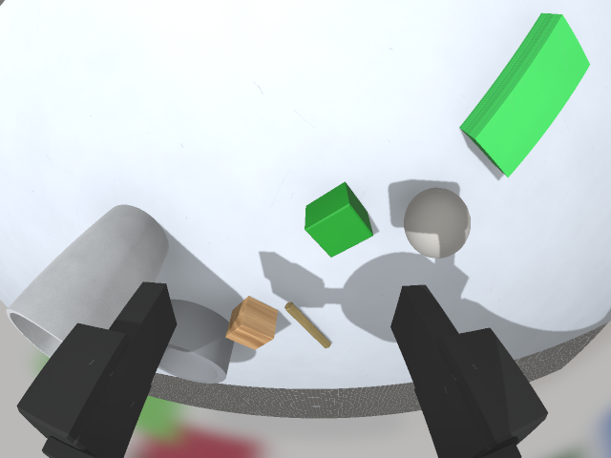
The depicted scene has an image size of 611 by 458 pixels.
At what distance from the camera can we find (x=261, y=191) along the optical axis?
0.159 m

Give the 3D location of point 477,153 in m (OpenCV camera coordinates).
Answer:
(0.103, -0.044, 0.137)

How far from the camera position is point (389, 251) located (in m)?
0.186

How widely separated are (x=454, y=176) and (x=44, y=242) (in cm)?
37.8

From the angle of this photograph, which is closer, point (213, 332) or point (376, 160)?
point (376, 160)

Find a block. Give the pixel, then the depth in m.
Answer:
(337, 220), 0.141 m

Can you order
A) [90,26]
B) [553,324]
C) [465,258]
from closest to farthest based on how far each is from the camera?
[90,26] < [465,258] < [553,324]

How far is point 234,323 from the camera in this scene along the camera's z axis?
212 millimetres

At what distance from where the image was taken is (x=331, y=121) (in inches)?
5.22

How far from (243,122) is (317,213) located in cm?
6.3

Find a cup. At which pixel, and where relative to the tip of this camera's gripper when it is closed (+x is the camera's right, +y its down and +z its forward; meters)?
[91,278], offset (-0.103, -0.005, 0.006)

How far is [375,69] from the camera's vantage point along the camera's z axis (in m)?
0.114

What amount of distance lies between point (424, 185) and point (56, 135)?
252 mm

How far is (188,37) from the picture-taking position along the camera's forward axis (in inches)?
4.08

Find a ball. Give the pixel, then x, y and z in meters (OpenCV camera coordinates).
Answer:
[437,222], at (0.067, -0.003, 0.127)

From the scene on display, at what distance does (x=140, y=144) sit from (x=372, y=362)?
0.319 meters

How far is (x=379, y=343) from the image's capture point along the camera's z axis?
0.876 feet

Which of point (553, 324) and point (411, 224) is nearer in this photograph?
point (411, 224)

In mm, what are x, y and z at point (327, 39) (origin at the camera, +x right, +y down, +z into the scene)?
(12, -88, 107)

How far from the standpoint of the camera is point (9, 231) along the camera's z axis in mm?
193
